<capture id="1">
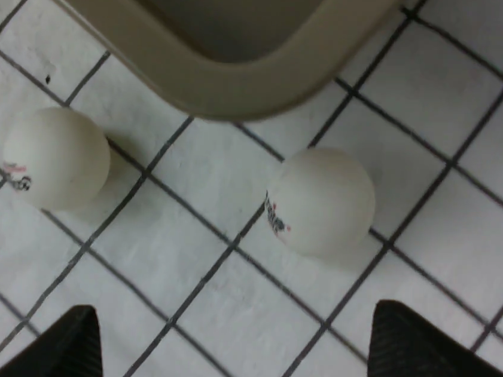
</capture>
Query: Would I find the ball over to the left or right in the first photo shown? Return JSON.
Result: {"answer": "left"}
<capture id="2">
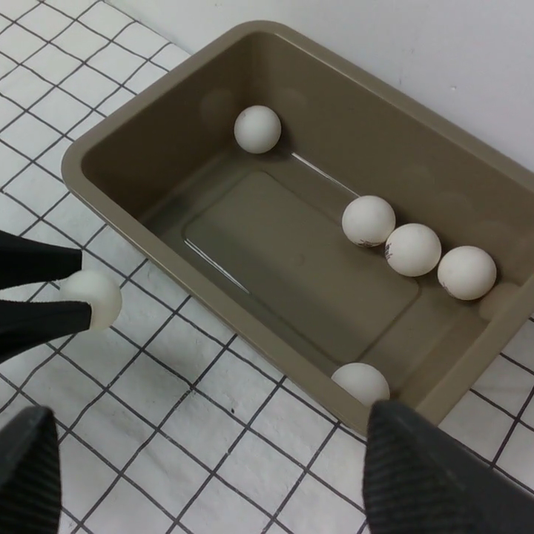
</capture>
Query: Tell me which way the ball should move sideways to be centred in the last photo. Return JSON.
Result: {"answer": "left"}
